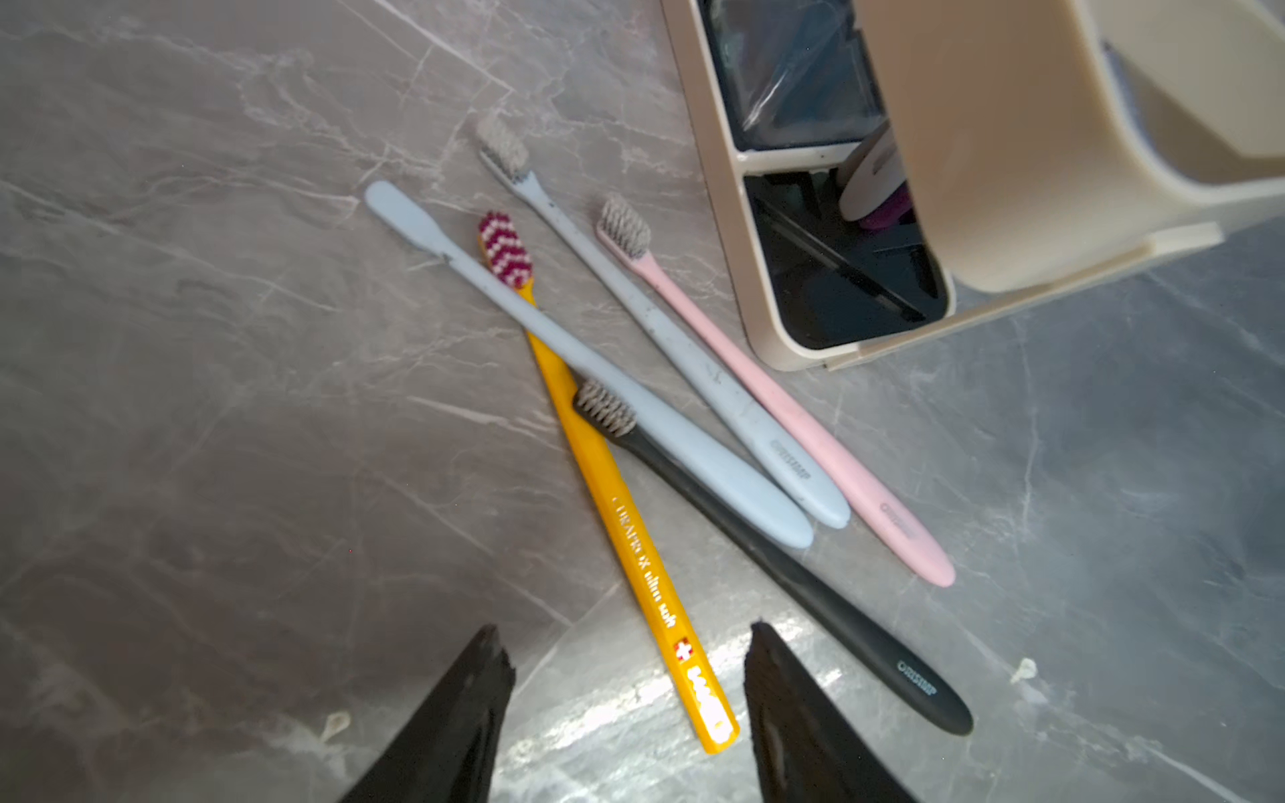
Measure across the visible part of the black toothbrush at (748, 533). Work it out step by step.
Physical size ≈ 18.3 cm
Opposite edges: (581, 385), (970, 731)
Size in pixels = √((970 − 581)² + (731 − 385)²) = 521 px
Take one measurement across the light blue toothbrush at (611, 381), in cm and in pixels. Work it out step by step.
Physical size ≈ 18.3 cm
Opposite edges: (369, 186), (811, 542)
Size in pixels = √((811 − 369)² + (542 − 186)²) = 568 px
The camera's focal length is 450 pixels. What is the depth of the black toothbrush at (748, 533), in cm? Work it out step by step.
Distance from the camera = focal length × physical size / size in pixels = 450 × 18.3 / 521 = 15.8 cm
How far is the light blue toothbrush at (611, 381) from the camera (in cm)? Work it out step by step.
Distance from the camera = focal length × physical size / size in pixels = 450 × 18.3 / 568 = 14.5 cm
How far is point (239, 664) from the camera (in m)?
0.128
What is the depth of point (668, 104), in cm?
18.4
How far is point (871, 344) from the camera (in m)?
0.160
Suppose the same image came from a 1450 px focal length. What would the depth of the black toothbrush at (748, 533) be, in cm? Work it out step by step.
Distance from the camera = focal length × physical size / size in pixels = 1450 × 18.3 / 521 = 50.9 cm
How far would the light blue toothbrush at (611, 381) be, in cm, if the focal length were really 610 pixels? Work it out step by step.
Distance from the camera = focal length × physical size / size in pixels = 610 × 18.3 / 568 = 19.7 cm
